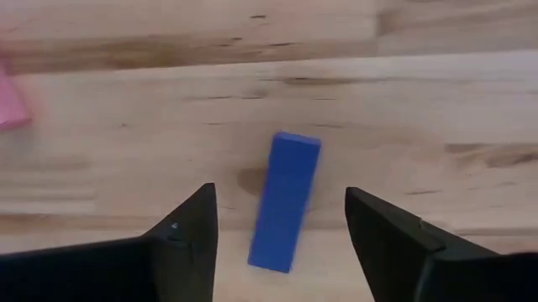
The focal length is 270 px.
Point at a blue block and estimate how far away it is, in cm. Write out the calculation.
Location: (286, 201)
Opposite edges: (270, 269), (298, 134)
Size in the image = √((298 - 270)² + (269 - 134)²) = 138 px
Real size ≈ 7.7 cm
Distance = focal length × real size / size in the image = 270 × 7.7 / 138 = 15.1 cm
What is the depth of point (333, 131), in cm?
14.4
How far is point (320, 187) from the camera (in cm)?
15.2
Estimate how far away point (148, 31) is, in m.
0.142
